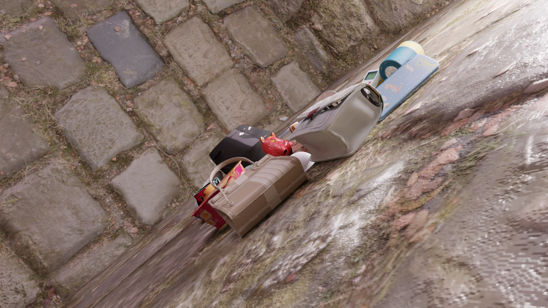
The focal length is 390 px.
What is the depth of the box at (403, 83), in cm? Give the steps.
Edge pixels: (379, 119), (439, 65)
Real size ≈ 17.8 cm
Apparent size = √((439 − 379)² + (119 − 65)²) = 81 px
Distance = focal length × real size / apparent size = 390 × 17.8 / 81 = 85.7 cm
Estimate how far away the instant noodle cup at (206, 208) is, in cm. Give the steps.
Edge pixels: (241, 161), (208, 223)
Real size ≈ 17.0 cm
Apparent size = √((241 − 208)² + (223 − 161)²) = 70 px
Distance = focal length × real size / apparent size = 390 × 17.0 / 70 = 94.7 cm
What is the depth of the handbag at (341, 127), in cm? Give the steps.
Edge pixels: (307, 151), (379, 92)
Real size ≈ 19.0 cm
Apparent size = √((379 − 307)² + (151 − 92)²) = 93 px
Distance = focal length × real size / apparent size = 390 × 19.0 / 93 = 79.7 cm
